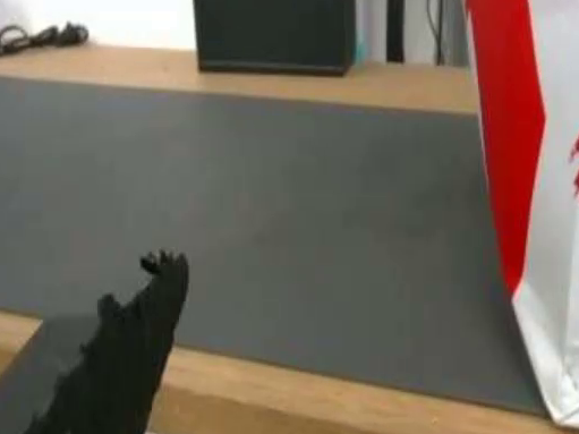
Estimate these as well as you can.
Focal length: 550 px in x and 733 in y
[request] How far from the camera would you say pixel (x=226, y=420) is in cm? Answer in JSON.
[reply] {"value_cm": 23.2}
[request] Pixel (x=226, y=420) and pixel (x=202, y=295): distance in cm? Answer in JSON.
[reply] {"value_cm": 7.7}
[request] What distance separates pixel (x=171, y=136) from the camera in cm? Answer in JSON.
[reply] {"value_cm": 54.0}
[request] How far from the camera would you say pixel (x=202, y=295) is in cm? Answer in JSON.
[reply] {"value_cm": 29.9}
